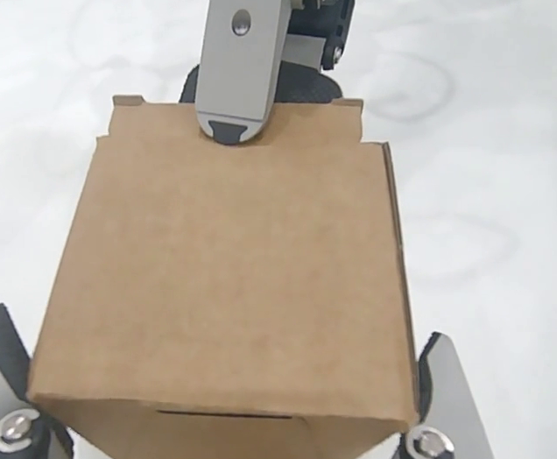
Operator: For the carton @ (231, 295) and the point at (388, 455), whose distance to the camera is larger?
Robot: The point at (388, 455).
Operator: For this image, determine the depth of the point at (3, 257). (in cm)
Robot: 18.8 cm.
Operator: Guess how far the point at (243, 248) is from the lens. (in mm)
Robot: 100 mm.
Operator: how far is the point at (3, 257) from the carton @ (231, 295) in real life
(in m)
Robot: 0.154 m.
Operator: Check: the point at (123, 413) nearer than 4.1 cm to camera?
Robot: Nope.
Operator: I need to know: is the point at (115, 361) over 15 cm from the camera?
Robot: Nope.
